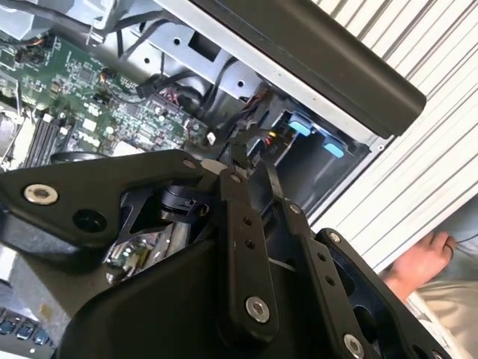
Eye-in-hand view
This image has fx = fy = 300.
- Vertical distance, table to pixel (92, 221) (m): 0.30
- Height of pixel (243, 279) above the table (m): 0.30
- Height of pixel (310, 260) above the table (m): 0.29
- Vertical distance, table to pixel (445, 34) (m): 0.00
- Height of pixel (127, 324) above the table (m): 0.32
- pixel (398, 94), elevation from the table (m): 0.17
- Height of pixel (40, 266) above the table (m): 0.31
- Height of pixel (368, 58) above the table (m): 0.16
